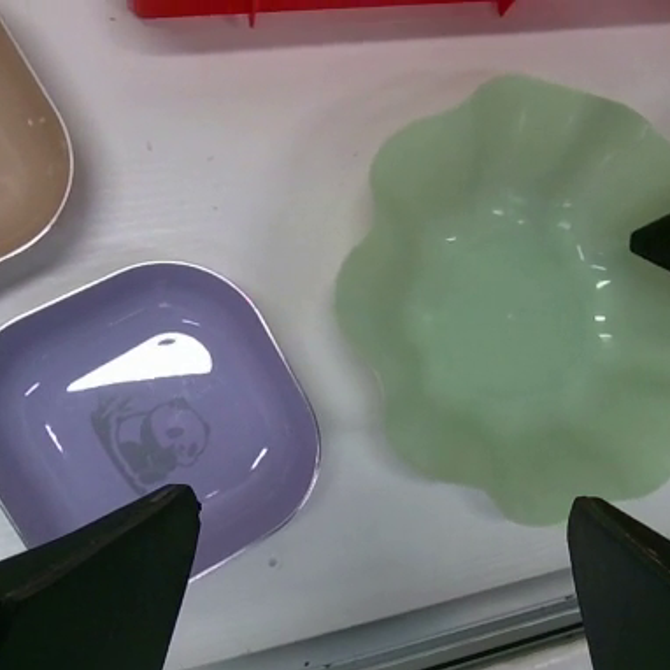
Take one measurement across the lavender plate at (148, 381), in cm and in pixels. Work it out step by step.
Actual span ≈ 14.3 cm
Edges: (2, 506), (280, 352)
Apparent span = √((280 − 2)² + (506 − 352)²) = 318 px
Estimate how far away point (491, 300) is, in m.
0.404
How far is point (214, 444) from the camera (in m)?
0.360
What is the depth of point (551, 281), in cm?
41.5
